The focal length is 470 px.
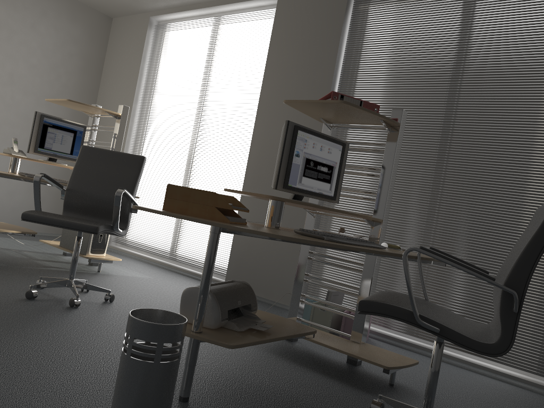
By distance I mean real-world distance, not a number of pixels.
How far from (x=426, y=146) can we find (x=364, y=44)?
111 cm

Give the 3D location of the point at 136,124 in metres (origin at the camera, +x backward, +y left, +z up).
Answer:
(-5.89, 1.69, 0.99)

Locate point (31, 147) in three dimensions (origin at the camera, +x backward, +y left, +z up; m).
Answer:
(-4.15, 2.12, 0.49)

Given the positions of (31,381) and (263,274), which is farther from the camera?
(263,274)

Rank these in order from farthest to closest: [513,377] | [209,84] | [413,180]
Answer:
[209,84] > [413,180] > [513,377]

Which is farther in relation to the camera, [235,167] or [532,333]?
[235,167]

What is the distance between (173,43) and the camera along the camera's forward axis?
5.61 meters

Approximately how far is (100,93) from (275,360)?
4.93m

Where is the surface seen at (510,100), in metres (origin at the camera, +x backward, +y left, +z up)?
(-3.36, -1.70, 0.74)

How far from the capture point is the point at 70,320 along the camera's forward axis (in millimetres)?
2675

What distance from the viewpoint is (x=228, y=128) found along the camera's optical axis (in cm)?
509

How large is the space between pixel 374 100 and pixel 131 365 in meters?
3.08

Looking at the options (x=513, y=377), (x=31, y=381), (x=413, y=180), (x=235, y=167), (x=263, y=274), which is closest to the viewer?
(x=31, y=381)

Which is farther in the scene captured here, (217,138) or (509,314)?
(217,138)

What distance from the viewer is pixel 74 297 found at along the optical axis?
3.19 m

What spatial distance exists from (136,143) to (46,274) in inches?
100

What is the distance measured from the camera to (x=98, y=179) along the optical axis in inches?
133

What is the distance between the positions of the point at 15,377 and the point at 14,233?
2.39m

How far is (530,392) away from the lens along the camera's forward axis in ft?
9.64

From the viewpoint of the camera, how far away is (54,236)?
6.04 m

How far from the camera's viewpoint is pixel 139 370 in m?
1.58

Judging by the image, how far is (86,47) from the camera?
610 cm

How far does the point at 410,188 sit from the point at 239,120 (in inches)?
78.5
